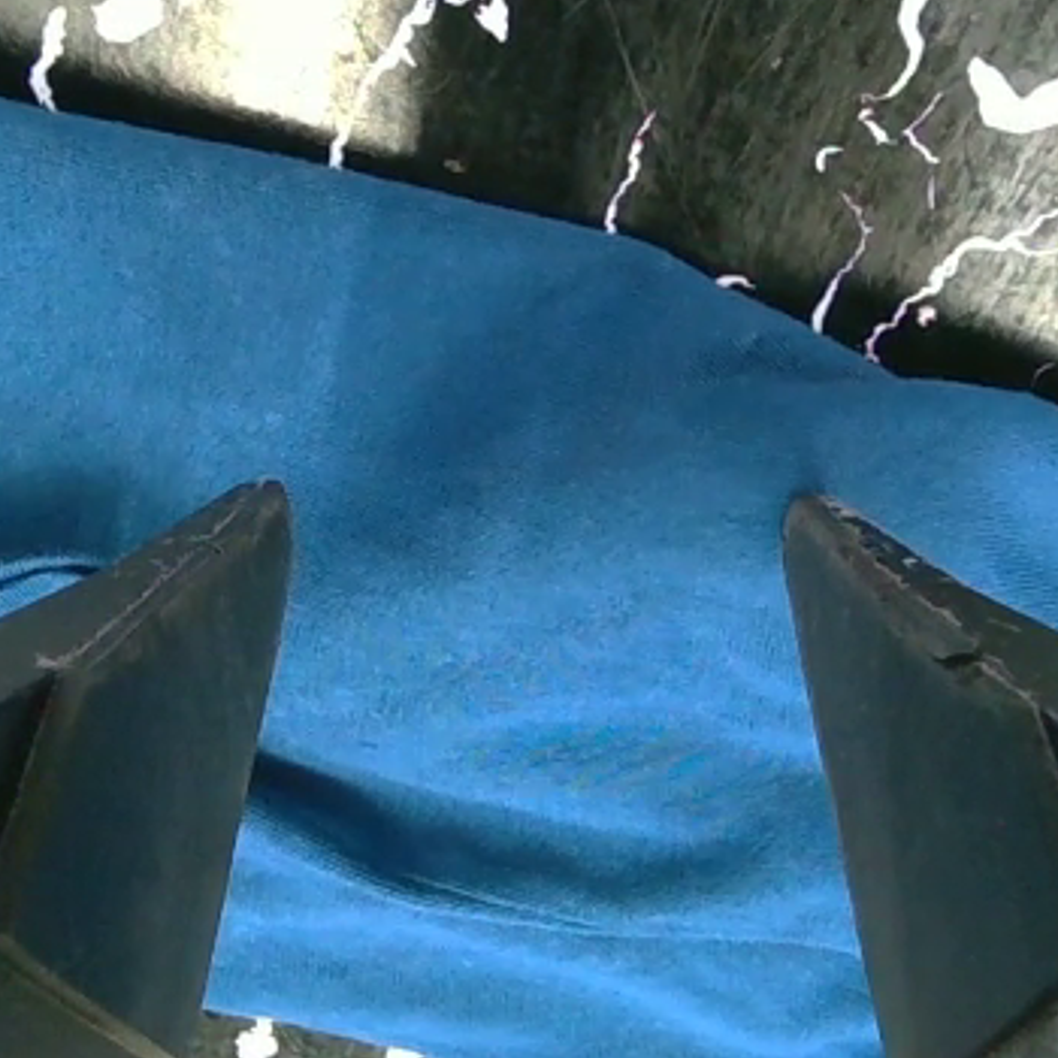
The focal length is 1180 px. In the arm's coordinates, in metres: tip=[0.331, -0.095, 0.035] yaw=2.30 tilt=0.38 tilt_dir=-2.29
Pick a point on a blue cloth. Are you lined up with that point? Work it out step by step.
Blue cloth: pixel (536, 853)
Where the gripper would land: (541, 481)
Error right in the picture ≈ -0.001 m
Error up in the picture ≈ -0.073 m
Picture right, in the arm's axes = (cos(yaw), sin(yaw)) = (cos(2.30), sin(2.30)) = (-0.666, 0.746)
Picture up, in the arm's axes = (-sin(yaw), cos(yaw)) = (-0.746, -0.666)
Move = error right * picture right + error up * picture up = -0.001 * (-0.666, 0.746) + (-0.073) * (-0.746, -0.666) = (0.055, 0.048) m
New position = tip + move = (0.331, -0.095) + (0.055, 0.048) = (0.386, -0.047) m
Length of the move = sqrt(0.055^2 + 0.048^2) = 0.073 m
Lined up (within 0.02 m)? 0.073 >= 0.02, so no
